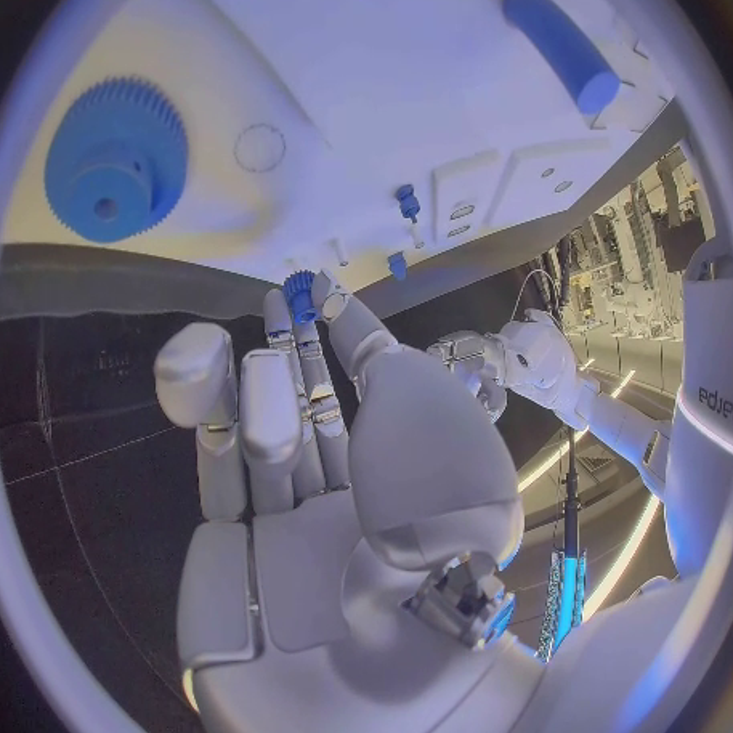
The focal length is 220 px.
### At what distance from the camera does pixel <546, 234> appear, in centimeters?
30.6

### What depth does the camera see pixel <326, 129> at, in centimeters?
7.4

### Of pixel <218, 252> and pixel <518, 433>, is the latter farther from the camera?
Yes

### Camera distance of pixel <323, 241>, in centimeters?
16.8

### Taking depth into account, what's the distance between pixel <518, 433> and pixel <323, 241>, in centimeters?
143.7

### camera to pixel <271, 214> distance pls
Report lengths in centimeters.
11.4

